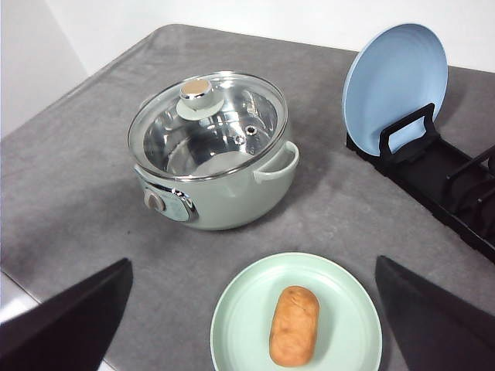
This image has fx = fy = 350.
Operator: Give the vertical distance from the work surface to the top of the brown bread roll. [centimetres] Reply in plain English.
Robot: It reaches 5.4 cm.
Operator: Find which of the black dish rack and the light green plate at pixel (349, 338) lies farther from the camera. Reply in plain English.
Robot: I'd go with the black dish rack.
